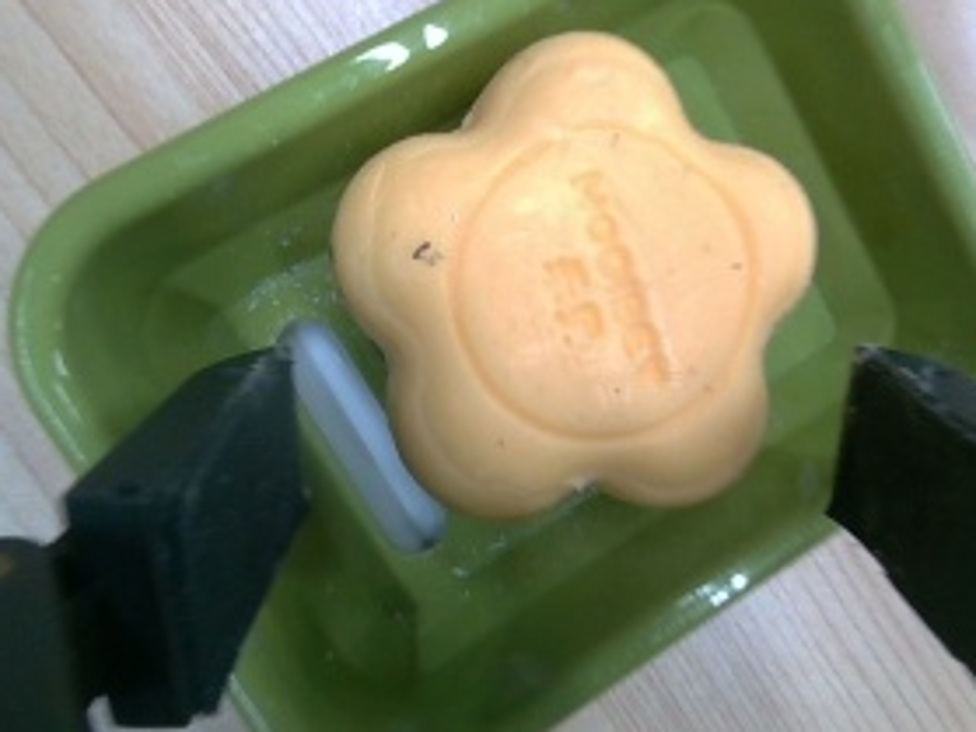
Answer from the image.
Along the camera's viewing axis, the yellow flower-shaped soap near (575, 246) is 2.8 inches out.
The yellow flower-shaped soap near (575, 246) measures 1.8 inches across.
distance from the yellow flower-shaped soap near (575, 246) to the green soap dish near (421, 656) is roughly 3.1 inches
